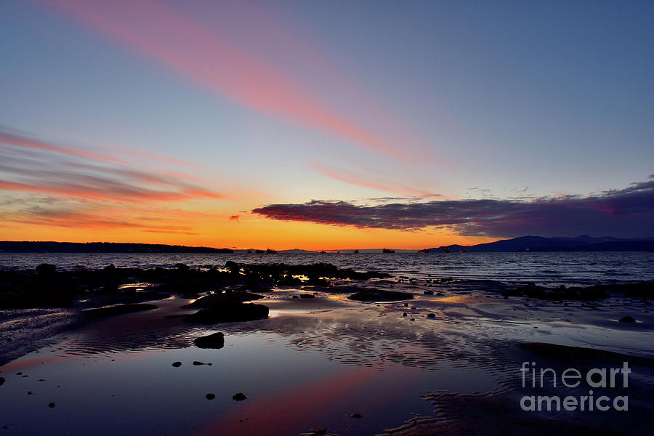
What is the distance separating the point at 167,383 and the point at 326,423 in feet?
14.3

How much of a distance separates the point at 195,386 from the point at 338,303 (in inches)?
684

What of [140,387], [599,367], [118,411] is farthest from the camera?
[599,367]

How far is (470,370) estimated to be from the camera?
383 inches

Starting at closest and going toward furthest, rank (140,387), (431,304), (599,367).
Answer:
1. (140,387)
2. (599,367)
3. (431,304)

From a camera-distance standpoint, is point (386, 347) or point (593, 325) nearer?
point (386, 347)

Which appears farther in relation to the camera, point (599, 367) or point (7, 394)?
point (599, 367)

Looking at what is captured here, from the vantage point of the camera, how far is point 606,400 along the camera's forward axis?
310 inches

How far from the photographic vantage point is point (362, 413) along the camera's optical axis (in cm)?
705

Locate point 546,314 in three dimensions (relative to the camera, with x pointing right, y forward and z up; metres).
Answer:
(12.72, 20.02, -5.57)

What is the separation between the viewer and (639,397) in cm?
792

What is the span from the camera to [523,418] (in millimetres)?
6863

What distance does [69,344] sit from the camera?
1222 cm

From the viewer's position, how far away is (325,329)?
1533 cm

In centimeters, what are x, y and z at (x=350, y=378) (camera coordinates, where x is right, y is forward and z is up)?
(62, 908, -422)

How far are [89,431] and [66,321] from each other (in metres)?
13.3

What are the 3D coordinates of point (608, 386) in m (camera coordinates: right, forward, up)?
(7.05, 8.66, -4.23)

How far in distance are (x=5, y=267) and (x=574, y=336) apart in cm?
10301

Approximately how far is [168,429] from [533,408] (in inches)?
289

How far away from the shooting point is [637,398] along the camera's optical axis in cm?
790

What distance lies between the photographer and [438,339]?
13.3 metres

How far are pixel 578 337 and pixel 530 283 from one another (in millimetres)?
28416

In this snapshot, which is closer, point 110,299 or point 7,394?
point 7,394
